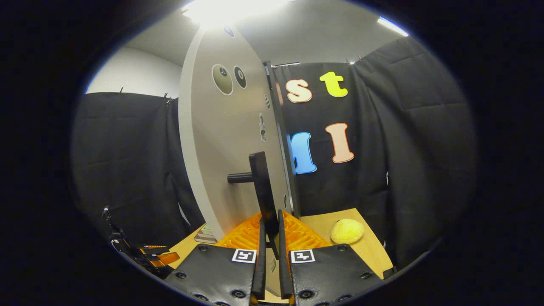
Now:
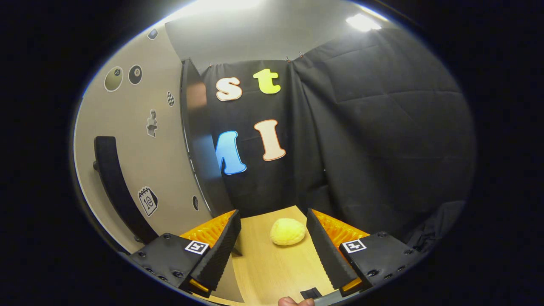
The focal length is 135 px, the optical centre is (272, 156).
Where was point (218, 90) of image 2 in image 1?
[289, 91]
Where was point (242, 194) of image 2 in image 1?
[309, 194]
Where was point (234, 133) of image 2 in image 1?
[307, 135]
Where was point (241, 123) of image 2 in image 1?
[313, 125]
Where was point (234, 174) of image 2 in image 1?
[304, 173]
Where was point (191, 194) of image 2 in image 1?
[283, 193]
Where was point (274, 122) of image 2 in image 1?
[344, 126]
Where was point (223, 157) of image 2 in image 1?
[296, 157]
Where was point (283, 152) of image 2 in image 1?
[351, 155]
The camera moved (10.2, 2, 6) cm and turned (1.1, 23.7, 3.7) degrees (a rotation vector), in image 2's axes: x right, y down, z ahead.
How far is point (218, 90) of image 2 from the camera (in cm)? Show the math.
In image 1: (289, 91)
Lens distortion: too large to triangulate
Depth by eye ≈ 79.0 cm
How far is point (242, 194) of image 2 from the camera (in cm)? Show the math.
In image 1: (309, 194)
Lens distortion: too large to triangulate
Depth by eye ≈ 86.5 cm
